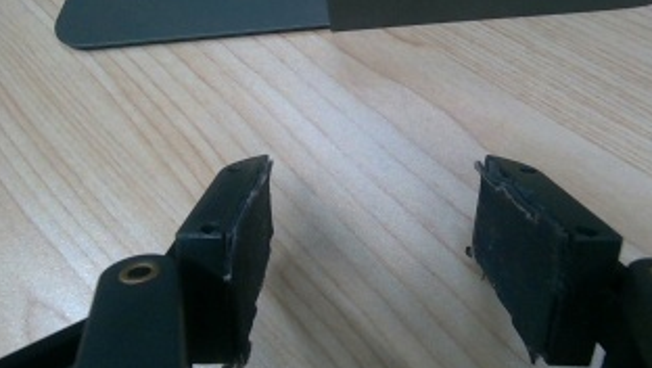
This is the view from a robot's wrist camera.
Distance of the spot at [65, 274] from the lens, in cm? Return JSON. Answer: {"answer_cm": 11.9}
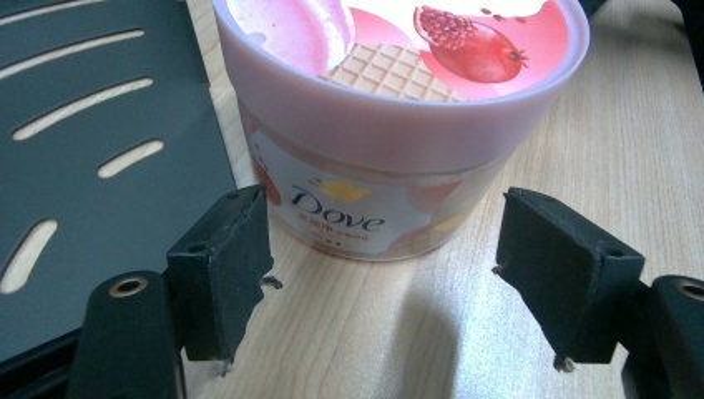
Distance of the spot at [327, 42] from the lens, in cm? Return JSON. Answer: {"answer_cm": 8.4}
